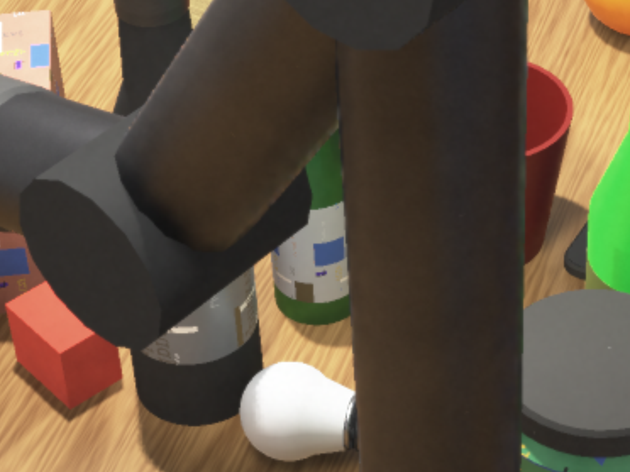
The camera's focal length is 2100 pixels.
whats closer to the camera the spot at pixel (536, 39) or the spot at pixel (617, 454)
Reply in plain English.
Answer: I'd say the spot at pixel (617, 454).
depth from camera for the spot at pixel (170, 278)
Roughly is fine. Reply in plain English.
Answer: Approximately 65 centimetres.
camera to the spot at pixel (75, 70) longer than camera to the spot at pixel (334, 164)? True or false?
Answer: True.
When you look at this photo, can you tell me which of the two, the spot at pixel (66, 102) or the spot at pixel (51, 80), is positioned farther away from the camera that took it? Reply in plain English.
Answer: The spot at pixel (51, 80) lies farther out.
